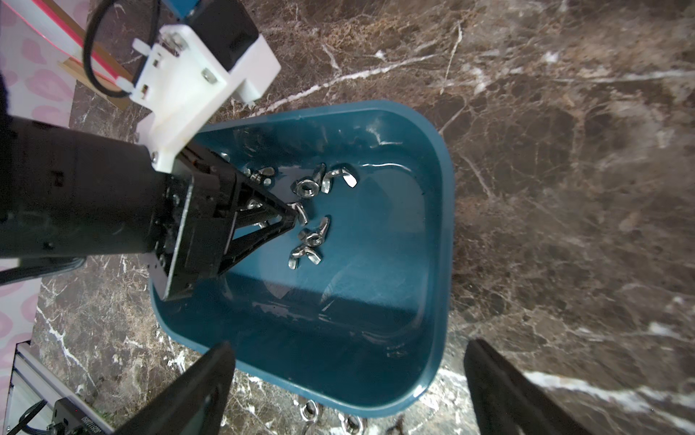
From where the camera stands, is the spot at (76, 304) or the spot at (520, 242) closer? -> The spot at (520, 242).
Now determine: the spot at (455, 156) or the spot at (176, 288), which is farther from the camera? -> The spot at (455, 156).
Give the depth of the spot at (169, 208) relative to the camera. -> Approximately 12.6 cm.
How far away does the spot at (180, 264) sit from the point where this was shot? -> Approximately 12.0 cm.
